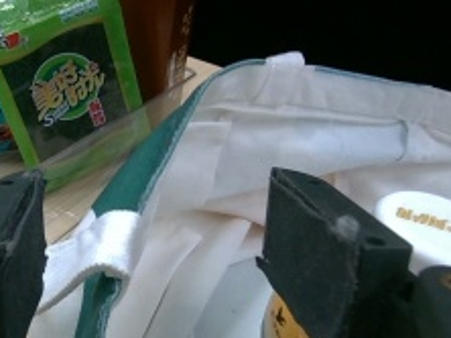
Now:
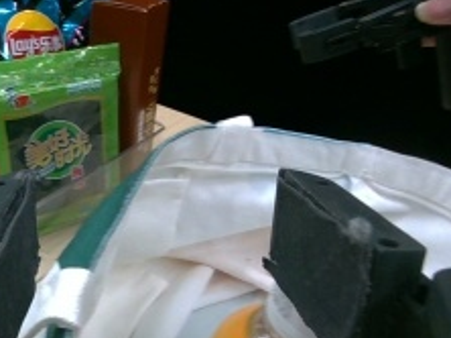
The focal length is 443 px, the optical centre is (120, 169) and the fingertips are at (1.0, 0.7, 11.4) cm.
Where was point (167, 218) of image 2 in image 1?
[206, 166]
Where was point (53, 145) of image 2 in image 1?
[61, 82]
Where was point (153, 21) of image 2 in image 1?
out of view
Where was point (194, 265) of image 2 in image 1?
[230, 218]
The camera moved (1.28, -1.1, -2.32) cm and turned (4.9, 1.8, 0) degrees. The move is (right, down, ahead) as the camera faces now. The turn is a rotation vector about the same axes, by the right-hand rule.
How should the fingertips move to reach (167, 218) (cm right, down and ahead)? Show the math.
Match in image 1: (206, 166)
Lens distortion: small
Corrected for the turn = (206, 166) rotated by (-4.9, -1.8, 0) degrees = (192, 204)
Shift in x = 192 - 167 = 25 px
Pixels from centre = 192 - 120 = 72 px
Depth = (focal length × move right - pixels from centre × move ahead) / shift = (443 × 1.28 - 72 × (-2.32)) / 25 = (567.04 - (-167.04)) / 25 = 734.08 / 25 = 29.4 cm
Right of the camera = (x - centre x) × depth / focal length = (167 - 120) × 29.4 / 443 = 3.1 cm
Down from the camera = (y - centre y) × depth / focal length = (218 - 169) × 29.4 / 443 = 3.3 cm
Offset = (right, down, depth) - fingertips = (3.1, 3.3, 29.4) - (1.0, 0.7, 11.4) = (2.1, 2.6, 18.0) cm
Would the fingertips close on that exact spot? no
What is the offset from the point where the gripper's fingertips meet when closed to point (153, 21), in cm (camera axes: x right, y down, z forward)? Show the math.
Match in image 1: out of view, so can't triangulate
Depth by eye ≈ 34.9 cm
Right of the camera = (x - centre x) × depth / focal length = (153 - 120) × 34.9 / 443 = 2.6 cm
Down from the camera = (y - centre y) × depth / focal length = (21 - 169) × 34.9 / 443 = -11.7 cm
Offset = (right, down, depth) - fingertips = (2.6, -11.7, 34.9) - (1.0, 0.7, 11.4) = (1.6, -12.4, 23.5) cm
Would the fingertips close on that exact spot? no
